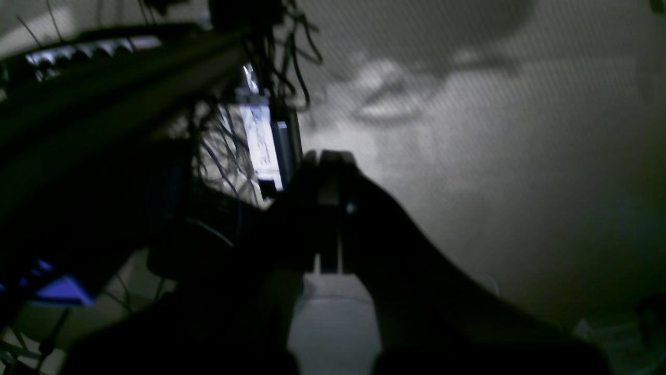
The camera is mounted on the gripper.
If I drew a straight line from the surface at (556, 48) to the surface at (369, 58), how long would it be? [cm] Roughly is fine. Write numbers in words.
Forty centimetres
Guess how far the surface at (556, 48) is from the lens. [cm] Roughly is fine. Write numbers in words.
Sixty-one centimetres
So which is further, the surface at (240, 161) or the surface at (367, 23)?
The surface at (240, 161)
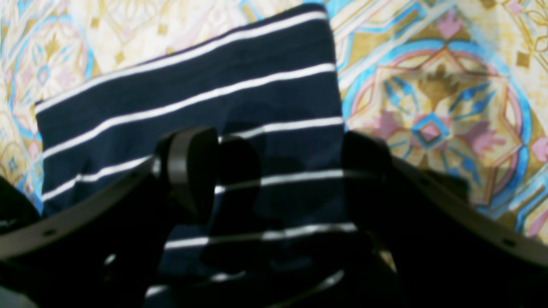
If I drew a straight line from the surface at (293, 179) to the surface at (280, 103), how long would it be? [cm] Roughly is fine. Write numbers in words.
Four centimetres
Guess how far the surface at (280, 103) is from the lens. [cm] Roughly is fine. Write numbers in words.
Twelve centimetres
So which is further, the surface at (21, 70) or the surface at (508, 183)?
The surface at (21, 70)
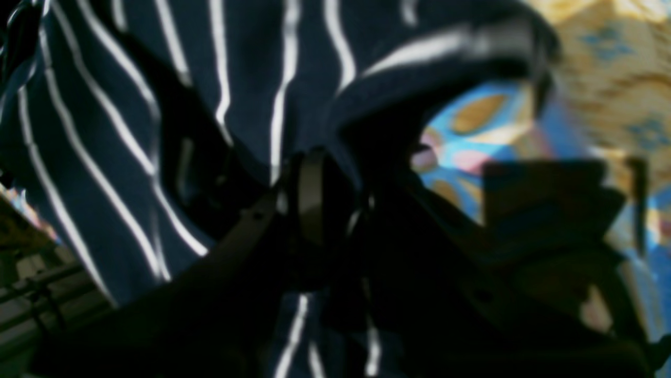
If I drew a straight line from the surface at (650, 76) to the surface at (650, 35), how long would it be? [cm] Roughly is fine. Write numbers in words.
One centimetre
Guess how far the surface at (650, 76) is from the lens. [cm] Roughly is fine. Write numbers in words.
Eight centimetres
